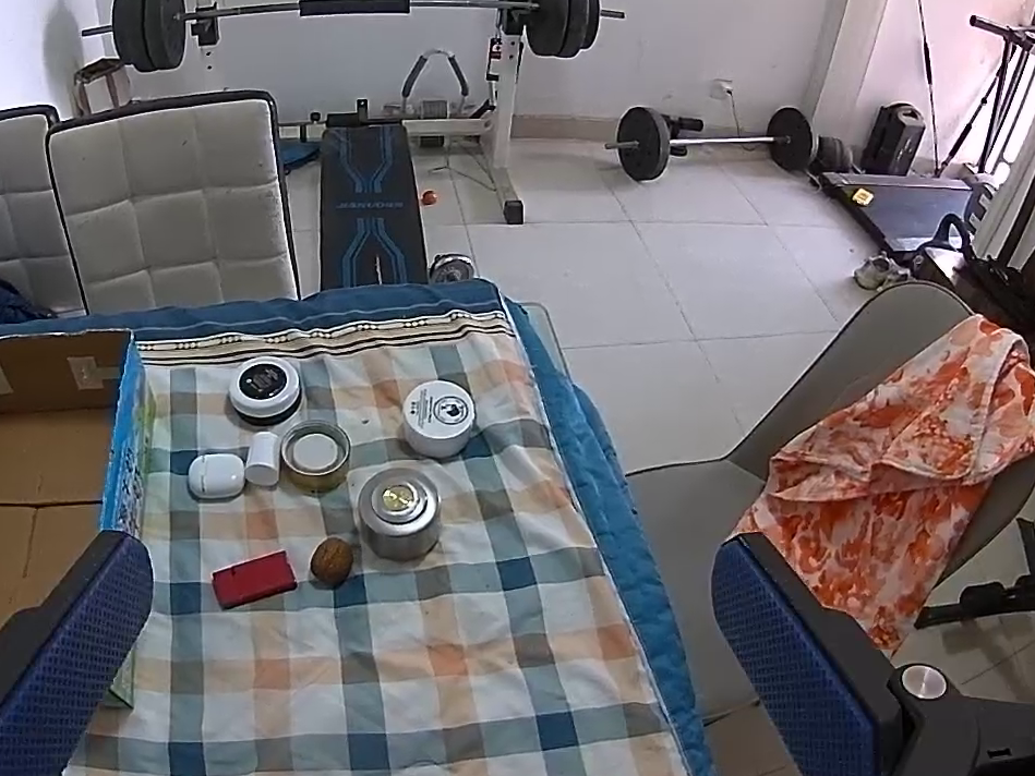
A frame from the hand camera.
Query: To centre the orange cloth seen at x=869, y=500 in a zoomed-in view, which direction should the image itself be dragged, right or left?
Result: Left
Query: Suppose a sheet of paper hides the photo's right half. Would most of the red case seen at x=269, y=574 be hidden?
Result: No
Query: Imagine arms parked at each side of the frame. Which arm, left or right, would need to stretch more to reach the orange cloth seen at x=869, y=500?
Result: Left
